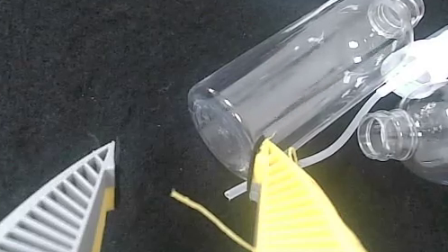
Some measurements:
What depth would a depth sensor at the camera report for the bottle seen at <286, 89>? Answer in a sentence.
Measured from the camera, the bottle seen at <286, 89> is 14.4 cm away.

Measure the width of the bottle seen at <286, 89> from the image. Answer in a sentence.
The bottle seen at <286, 89> is approximately 3.9 cm in width.

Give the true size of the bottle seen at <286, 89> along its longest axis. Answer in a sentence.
In real life, the bottle seen at <286, 89> is about 11.3 cm long.

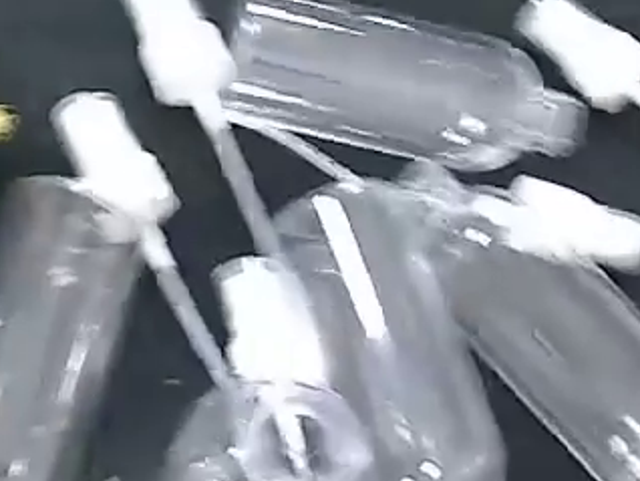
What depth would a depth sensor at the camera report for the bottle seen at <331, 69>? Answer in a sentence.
Measured from the camera, the bottle seen at <331, 69> is 29.7 cm away.

